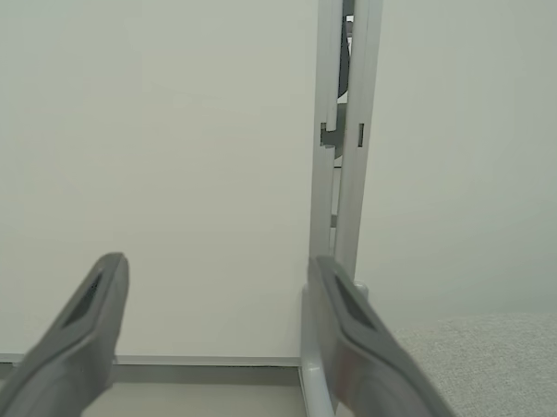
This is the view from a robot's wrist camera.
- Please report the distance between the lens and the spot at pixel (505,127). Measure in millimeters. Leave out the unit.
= 772
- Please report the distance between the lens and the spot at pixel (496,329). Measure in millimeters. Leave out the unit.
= 476
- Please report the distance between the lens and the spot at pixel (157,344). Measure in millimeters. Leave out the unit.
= 855
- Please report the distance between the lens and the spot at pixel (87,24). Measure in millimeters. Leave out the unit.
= 687
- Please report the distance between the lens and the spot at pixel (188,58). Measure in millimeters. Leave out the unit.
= 714
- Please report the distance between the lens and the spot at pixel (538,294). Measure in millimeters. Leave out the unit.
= 864
